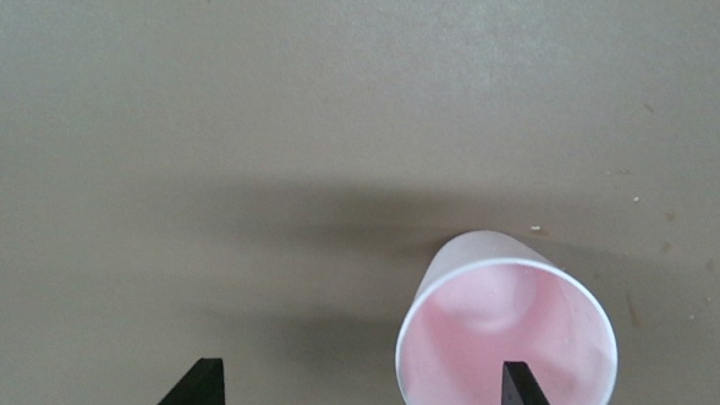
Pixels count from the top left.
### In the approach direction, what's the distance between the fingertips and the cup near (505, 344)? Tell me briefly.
Still 67mm.

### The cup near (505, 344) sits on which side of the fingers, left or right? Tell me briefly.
Easy: right.

